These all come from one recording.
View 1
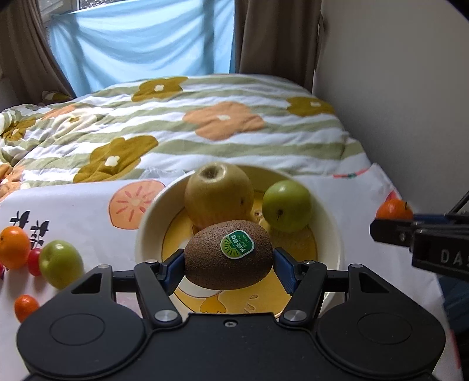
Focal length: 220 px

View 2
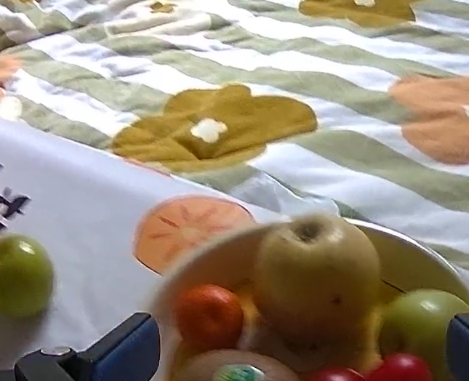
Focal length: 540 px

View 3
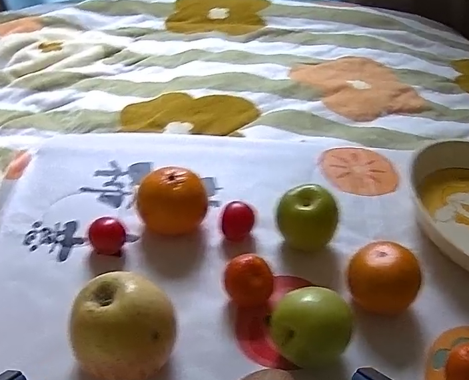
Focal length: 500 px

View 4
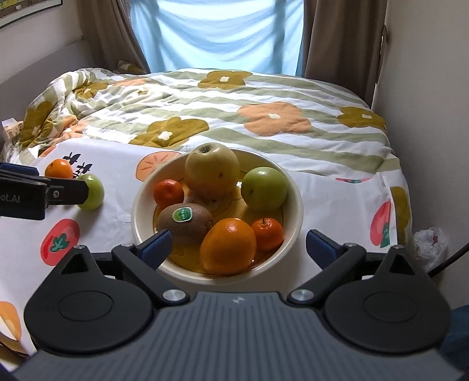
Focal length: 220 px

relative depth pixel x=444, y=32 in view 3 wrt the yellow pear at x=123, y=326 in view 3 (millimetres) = 1099
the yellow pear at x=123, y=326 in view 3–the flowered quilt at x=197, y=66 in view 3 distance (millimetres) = 861
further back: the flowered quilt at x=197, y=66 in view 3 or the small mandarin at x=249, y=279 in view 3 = flowered quilt
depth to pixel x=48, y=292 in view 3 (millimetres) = 361
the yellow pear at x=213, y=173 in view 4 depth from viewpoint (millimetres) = 254
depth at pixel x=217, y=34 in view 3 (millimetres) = 1201
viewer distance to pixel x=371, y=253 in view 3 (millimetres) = 357
